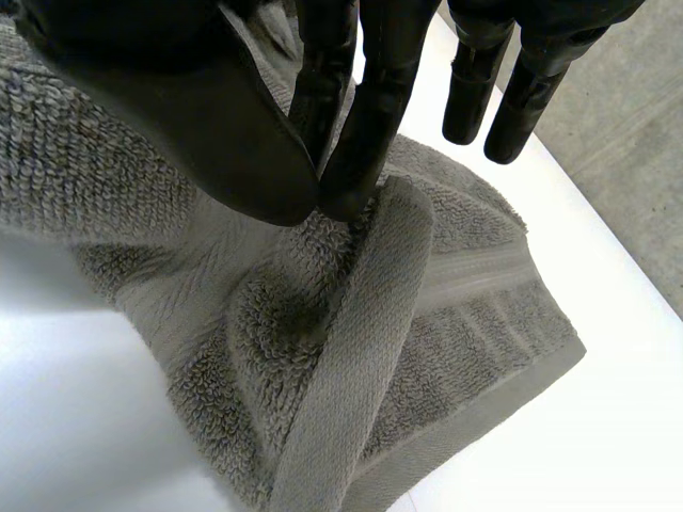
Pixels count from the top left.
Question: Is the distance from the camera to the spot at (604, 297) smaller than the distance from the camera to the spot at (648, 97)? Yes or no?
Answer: Yes

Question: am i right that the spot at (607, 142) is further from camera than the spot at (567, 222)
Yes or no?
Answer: Yes

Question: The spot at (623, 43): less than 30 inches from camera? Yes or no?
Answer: Yes

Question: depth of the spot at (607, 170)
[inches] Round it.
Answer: Approx. 23 inches

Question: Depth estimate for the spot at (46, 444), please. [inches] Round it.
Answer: Approx. 5 inches

